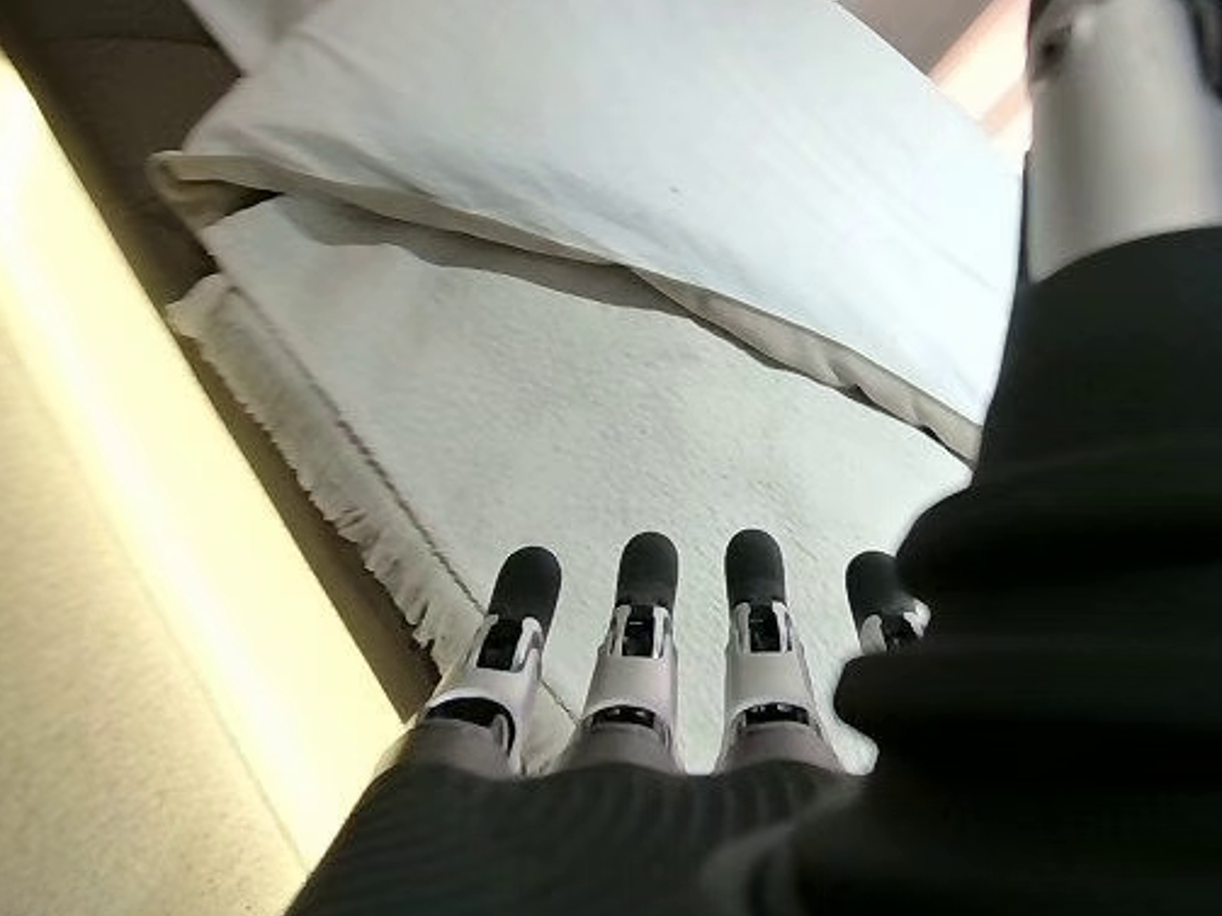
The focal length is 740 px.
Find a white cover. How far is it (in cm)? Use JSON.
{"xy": [557, 411], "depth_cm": 50.2}
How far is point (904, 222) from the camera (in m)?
0.692
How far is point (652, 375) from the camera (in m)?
0.515
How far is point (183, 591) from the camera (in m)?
0.573
